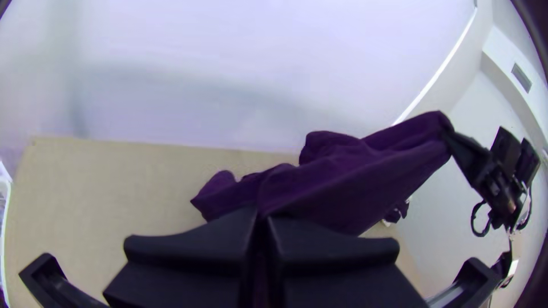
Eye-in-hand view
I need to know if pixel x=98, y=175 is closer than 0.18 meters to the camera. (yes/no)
No
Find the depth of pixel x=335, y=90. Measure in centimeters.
59.9 centimeters
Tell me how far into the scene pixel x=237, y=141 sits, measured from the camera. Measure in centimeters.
64.8 centimeters
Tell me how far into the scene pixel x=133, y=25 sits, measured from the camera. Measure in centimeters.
26.9 centimeters
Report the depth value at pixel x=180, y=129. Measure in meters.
0.528 meters
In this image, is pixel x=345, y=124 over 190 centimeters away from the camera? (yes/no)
No
